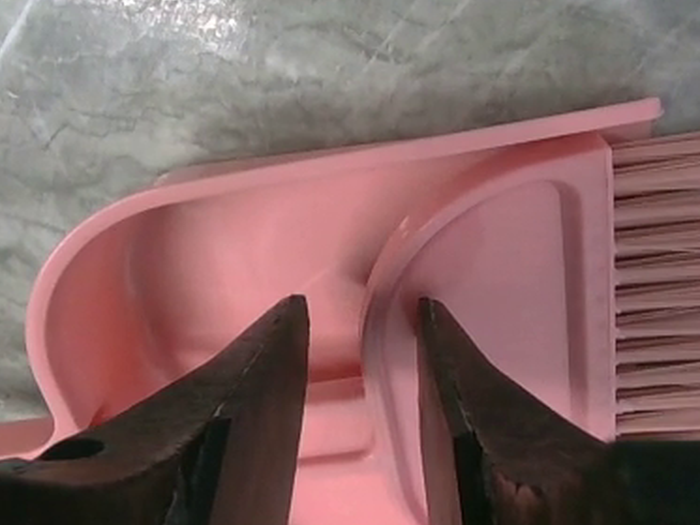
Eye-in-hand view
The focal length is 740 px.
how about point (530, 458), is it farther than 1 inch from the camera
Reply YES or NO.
YES
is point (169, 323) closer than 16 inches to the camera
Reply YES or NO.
YES
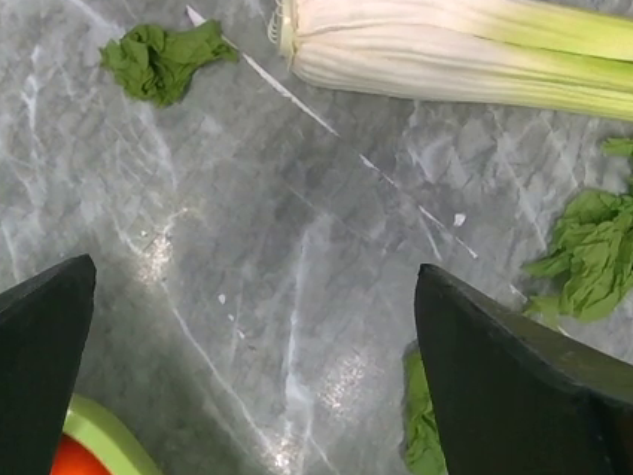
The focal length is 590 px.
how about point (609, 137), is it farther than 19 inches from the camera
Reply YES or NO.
NO
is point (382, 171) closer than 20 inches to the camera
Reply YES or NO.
YES
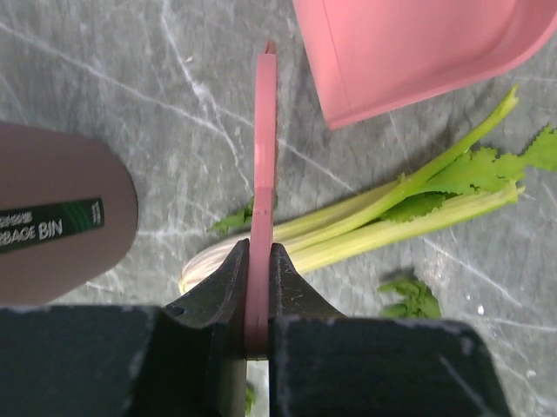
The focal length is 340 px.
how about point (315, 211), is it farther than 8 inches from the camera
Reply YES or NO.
YES
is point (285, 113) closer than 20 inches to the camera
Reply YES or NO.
YES
